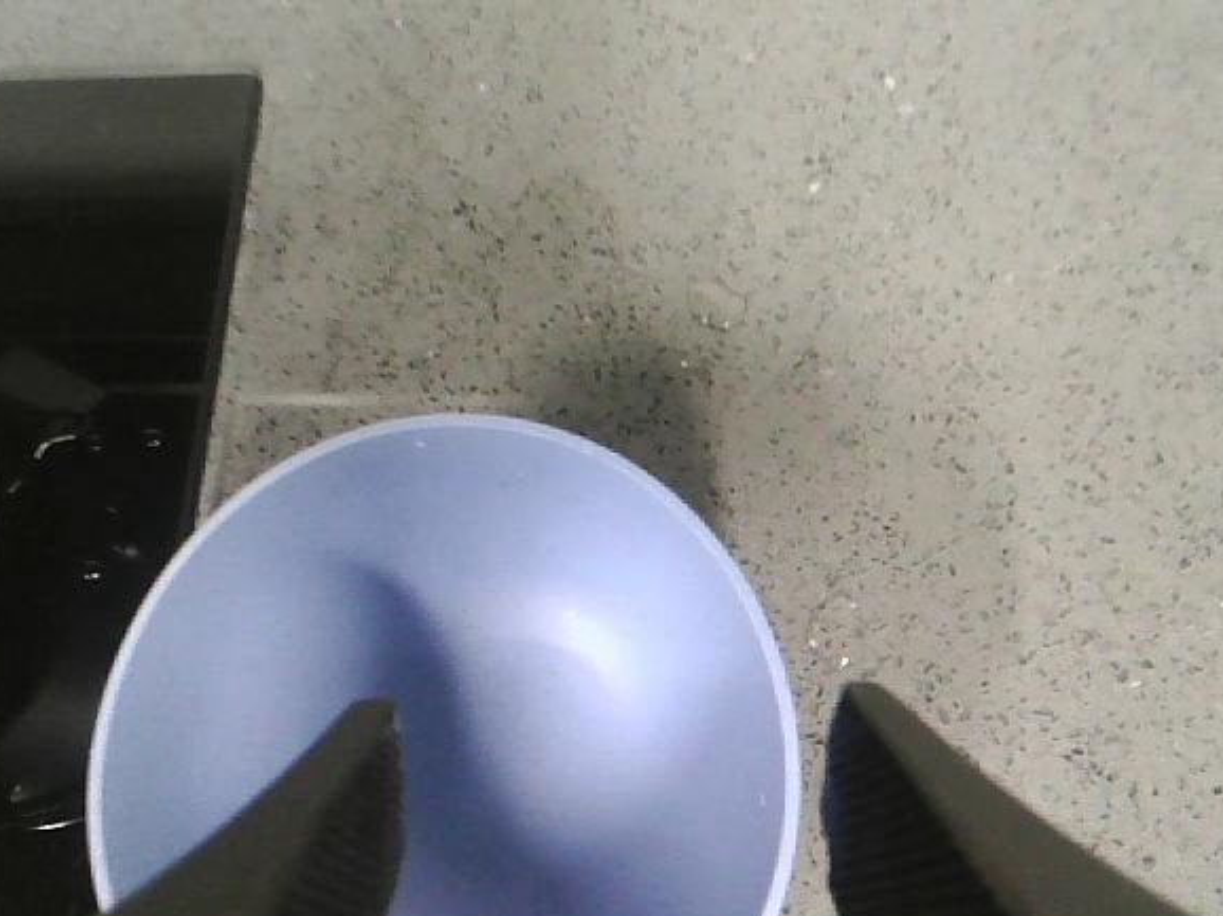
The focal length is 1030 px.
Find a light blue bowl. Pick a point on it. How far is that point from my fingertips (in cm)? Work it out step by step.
Where the fingertips would meet: pixel (628, 766), depth: about 11.7 cm
Light blue bowl: pixel (483, 572), depth: about 28.2 cm
Ahead = object depth - fingertip depth = 28.2 - 11.7 = 16.5 cm
Right of the fingertips: about -3.8 cm
Down from the fingertips: about -0.8 cm
Straight-line distance = sqrt(ahead^2 + right^2 + down^2) = sqrt(16.5^2 + (-3.8)^2 + (-0.8)^2) = 17.0 cm
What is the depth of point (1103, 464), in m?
0.285
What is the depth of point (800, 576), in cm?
28.7
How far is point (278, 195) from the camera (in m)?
0.342
